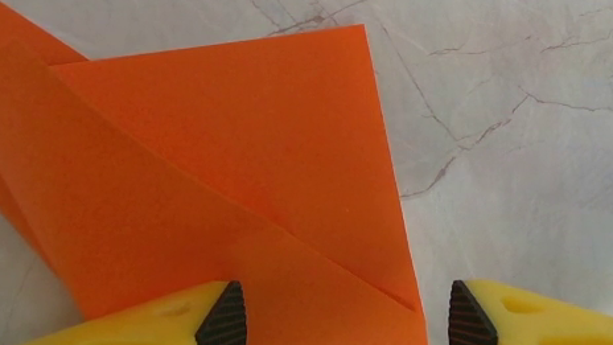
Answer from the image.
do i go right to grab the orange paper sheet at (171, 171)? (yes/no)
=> No
